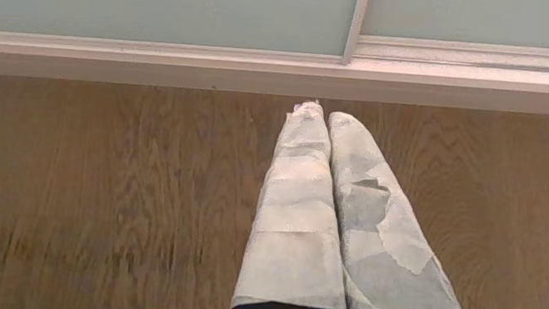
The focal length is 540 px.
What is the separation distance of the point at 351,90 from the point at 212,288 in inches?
14.23

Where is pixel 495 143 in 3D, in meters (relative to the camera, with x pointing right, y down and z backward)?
(0.344, -0.017, -0.838)

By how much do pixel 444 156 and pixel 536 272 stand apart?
208 millimetres

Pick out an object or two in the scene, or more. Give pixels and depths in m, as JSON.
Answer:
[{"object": "wood floor", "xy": [72, 228], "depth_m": 0.738}]

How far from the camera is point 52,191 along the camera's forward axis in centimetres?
76.0

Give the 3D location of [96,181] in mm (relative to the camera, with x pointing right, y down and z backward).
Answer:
(-255, 39, -769)

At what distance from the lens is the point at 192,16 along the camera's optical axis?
0.715m

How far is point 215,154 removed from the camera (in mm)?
797

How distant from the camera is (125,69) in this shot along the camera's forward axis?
2.665ft

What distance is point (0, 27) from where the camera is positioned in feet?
2.506

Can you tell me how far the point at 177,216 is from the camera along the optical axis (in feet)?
2.477

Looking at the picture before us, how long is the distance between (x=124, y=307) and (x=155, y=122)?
0.274m

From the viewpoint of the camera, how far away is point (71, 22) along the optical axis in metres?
0.744

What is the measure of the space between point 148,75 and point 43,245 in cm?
28.8

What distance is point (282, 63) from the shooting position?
2.580ft
